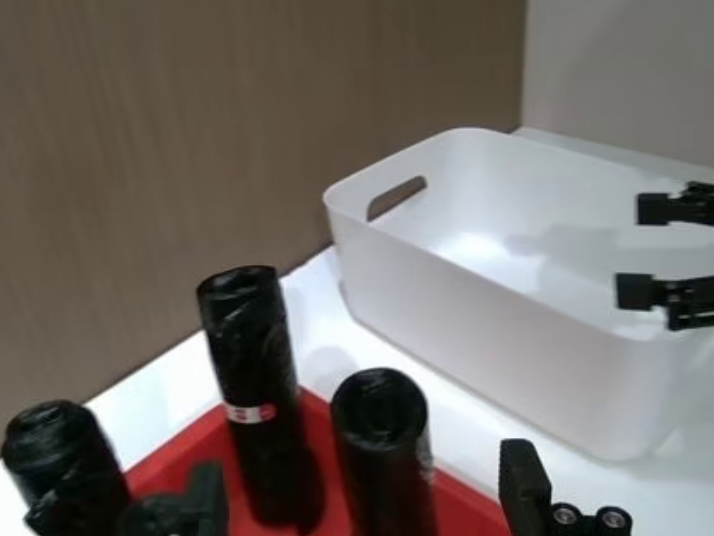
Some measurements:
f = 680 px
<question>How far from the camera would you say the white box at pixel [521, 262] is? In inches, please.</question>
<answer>approx. 25.2 inches</answer>
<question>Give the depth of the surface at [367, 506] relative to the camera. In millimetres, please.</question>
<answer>approx. 283 millimetres</answer>
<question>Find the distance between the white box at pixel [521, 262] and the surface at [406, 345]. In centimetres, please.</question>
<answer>approx. 16.8 centimetres</answer>
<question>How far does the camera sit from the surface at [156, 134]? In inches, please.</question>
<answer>approx. 19.7 inches</answer>
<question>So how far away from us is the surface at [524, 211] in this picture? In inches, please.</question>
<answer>approx. 24.6 inches</answer>
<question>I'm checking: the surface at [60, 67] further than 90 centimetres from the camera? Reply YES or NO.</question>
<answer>NO</answer>
